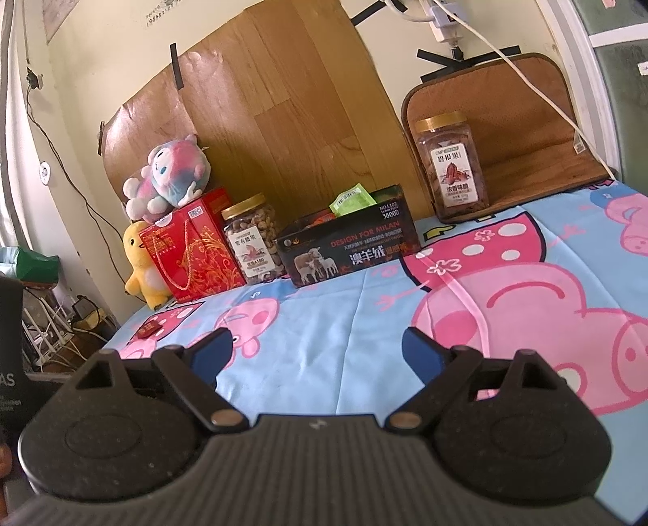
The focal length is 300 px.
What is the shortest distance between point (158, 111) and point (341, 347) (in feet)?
2.183

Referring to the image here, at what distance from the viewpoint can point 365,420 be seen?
0.182 ft

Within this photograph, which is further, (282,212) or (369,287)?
(282,212)

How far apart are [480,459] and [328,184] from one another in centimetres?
58.1

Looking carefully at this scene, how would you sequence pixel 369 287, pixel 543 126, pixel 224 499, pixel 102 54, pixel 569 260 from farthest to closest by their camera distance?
pixel 102 54, pixel 543 126, pixel 369 287, pixel 569 260, pixel 224 499

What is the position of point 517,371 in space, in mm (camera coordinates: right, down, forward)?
(57, 32, 67)

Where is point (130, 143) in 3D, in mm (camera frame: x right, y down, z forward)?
(-478, -299, 634)

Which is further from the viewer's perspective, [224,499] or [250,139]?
[250,139]

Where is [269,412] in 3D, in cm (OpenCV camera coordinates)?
(-4.0, 13.3, 23.7)

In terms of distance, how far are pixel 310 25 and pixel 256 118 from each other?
221 mm

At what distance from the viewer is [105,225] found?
0.770 meters

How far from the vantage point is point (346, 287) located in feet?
1.281

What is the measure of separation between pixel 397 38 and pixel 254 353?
568 mm

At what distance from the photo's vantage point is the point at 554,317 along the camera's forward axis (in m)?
0.182

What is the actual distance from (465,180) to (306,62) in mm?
358

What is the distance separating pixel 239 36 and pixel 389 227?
1.602ft

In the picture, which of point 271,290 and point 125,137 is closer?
point 271,290

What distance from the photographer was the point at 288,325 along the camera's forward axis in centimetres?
36.0

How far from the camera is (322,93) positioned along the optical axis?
507mm

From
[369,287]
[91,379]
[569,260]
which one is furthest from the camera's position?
[369,287]

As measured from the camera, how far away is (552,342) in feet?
0.543

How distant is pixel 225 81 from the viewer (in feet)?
1.735

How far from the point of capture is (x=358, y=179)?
0.573 metres
